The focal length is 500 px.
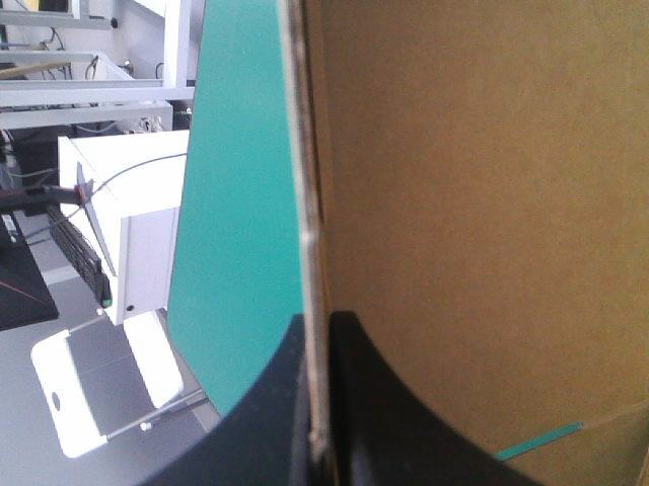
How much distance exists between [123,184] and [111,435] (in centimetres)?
95.9

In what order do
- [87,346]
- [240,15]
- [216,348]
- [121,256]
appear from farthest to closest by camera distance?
1. [87,346]
2. [121,256]
3. [216,348]
4. [240,15]

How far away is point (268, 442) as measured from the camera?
68 mm

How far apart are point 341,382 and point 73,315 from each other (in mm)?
2692

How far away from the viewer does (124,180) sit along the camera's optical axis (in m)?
1.456

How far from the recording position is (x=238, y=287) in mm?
540

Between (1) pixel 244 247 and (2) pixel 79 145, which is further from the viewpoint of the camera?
(2) pixel 79 145

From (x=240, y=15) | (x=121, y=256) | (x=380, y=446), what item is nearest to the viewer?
(x=380, y=446)

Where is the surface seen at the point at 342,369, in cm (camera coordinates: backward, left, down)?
(-9.1, -0.4, 2.7)

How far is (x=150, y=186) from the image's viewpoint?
146.9cm

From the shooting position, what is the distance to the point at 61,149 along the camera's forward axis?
160.7 centimetres

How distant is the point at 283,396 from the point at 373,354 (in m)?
0.021

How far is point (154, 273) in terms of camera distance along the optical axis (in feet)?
4.904

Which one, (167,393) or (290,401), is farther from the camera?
(167,393)

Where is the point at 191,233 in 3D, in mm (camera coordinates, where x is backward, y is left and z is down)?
(-598, 154, 18)

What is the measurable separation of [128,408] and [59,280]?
785 millimetres

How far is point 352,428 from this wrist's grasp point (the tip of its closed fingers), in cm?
4.7

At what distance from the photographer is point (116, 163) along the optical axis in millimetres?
1526

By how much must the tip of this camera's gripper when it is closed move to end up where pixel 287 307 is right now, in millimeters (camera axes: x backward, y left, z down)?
(-361, 33, 54)

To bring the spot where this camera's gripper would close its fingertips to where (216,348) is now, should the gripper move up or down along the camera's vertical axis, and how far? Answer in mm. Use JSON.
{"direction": "down", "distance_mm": 127}

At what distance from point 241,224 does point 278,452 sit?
1.488 feet

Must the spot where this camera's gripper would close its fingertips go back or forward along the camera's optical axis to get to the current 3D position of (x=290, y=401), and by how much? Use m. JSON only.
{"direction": "back", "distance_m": 0.041}

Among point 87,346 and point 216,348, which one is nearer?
point 216,348

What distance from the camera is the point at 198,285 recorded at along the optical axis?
2.003 feet

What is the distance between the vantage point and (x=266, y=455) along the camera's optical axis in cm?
6.4

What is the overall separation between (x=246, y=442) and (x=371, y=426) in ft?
0.058

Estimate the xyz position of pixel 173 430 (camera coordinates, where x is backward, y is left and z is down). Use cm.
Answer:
(-234.2, 67.8, 98.8)
